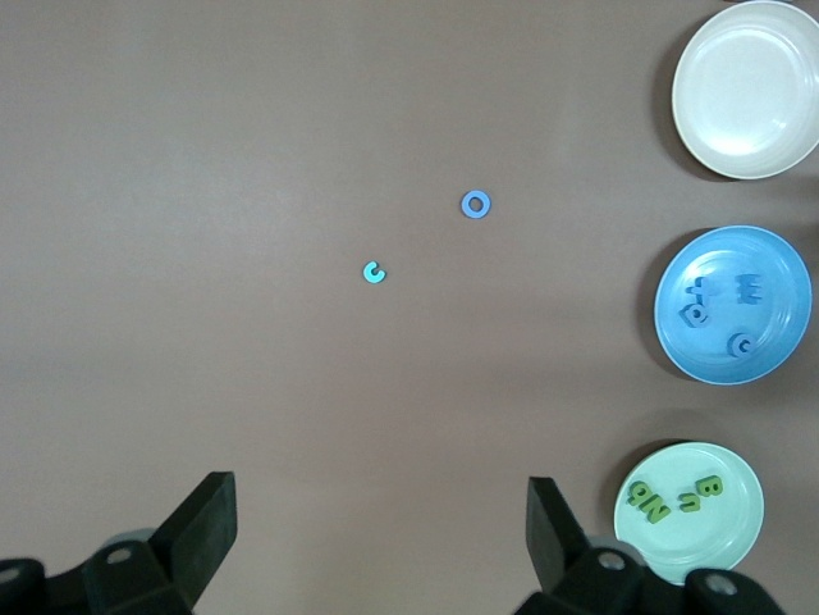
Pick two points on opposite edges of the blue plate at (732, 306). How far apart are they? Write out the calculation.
Actual size ≈ 19.6 cm
Edge pixels: (733, 227), (733, 383)
Size in pixels = 383 − 227 = 156 px
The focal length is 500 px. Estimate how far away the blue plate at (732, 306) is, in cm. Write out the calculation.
Depth = focal length × actual size / size in pixels = 500 × 19.6 / 156 = 62.8 cm
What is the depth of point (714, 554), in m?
0.660
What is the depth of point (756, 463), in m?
0.660
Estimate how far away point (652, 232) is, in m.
0.616
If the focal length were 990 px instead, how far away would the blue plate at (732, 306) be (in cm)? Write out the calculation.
Depth = focal length × actual size / size in pixels = 990 × 19.6 / 156 = 124.4 cm
